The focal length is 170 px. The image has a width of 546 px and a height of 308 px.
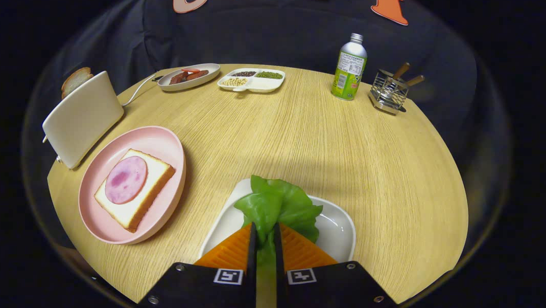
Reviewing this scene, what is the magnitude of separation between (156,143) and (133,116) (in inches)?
8.30

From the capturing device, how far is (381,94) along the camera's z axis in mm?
304

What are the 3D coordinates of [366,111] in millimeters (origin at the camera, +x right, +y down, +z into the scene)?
(206, -107, 315)

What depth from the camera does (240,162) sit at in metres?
0.214

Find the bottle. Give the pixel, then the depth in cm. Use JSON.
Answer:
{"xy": [349, 67], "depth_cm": 27.5}

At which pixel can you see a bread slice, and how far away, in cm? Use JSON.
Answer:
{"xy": [152, 185], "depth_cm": 15.6}

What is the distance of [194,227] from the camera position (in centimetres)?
15.0

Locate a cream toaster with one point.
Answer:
(82,118)

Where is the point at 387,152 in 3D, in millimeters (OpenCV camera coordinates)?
(197, -4, 239)

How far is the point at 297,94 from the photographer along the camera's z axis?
1.126 feet

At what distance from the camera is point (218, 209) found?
168 millimetres

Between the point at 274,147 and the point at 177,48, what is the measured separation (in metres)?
0.938

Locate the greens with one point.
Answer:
[278,207]

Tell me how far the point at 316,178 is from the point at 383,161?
125 millimetres

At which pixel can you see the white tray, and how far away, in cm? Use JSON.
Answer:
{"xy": [338, 231], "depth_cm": 14.8}

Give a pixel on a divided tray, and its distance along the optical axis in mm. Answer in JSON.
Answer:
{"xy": [252, 80], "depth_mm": 362}

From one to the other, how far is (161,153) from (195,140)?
58 millimetres

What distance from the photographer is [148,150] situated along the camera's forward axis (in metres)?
0.205

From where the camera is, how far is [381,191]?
0.189 m

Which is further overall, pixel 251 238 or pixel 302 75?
pixel 302 75

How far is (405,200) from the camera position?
176 millimetres

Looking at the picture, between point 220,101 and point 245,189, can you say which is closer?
point 245,189

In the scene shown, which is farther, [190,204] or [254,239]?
[190,204]
